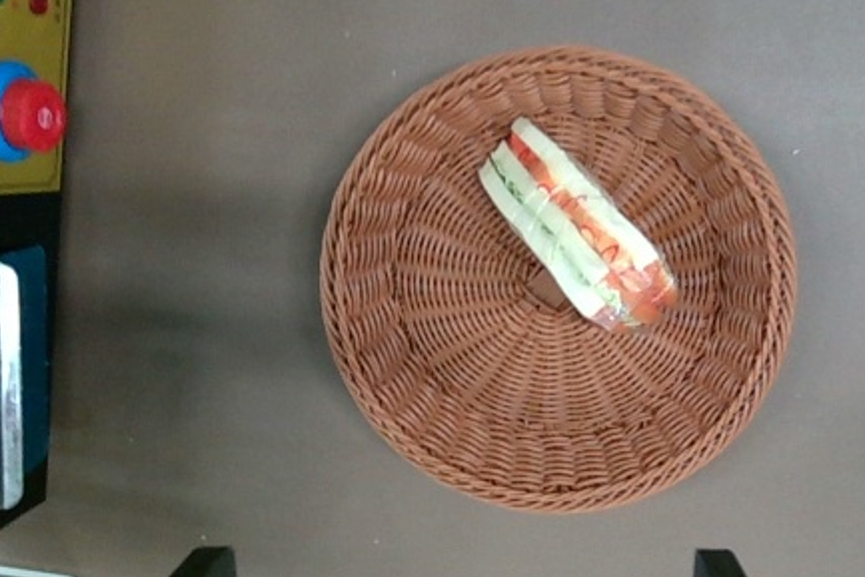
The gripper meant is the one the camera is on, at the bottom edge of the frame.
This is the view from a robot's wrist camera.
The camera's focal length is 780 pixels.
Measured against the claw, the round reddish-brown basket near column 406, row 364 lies left.
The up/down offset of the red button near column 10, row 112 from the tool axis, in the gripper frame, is 119 millimeters up.
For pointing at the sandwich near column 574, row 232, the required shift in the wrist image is up.
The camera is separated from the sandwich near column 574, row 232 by 427 millimeters.
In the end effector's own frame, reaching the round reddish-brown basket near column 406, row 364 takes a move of 71 millimeters to the left, 47 millimeters down and 375 millimeters forward.
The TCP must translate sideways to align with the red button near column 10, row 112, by 288 millimeters to the left.
